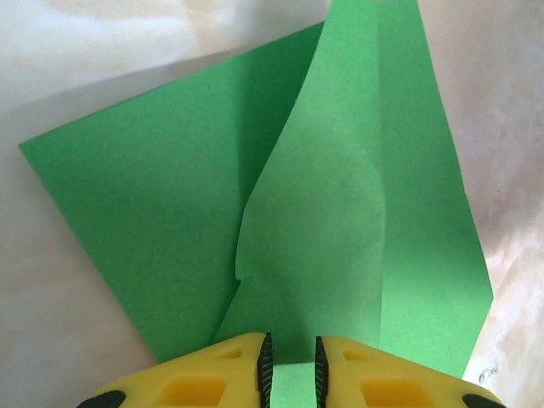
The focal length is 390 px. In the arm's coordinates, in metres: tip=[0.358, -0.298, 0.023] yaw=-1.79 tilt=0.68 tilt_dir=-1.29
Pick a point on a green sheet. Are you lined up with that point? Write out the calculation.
Green sheet: at (276, 192)
Where the gripper would land if it went straight down: (291, 351)
Offset right in the picture ~ -0.007 m
Offset up in the picture ~ 0.039 m
Picture right, in the arm's axes = (cos(yaw), sin(yaw)) = (cos(-1.79), sin(-1.79)) = (-0.217, -0.976)
Picture up, in the arm's axes = (-sin(yaw), cos(yaw)) = (0.976, -0.217)
Move = offset right * picture right + offset up * picture up = -0.007 * (-0.217, -0.976) + 0.039 * (0.976, -0.217) = (0.040, -0.002) m
Target = tip + move = (0.358, -0.298) + (0.040, -0.002) = (0.398, -0.300) m
Distance to move = sqrt(0.040**2 + (-0.002)**2) = 0.040 m
Lined up (within 0.02 m)? 0.040 >= 0.02, so no
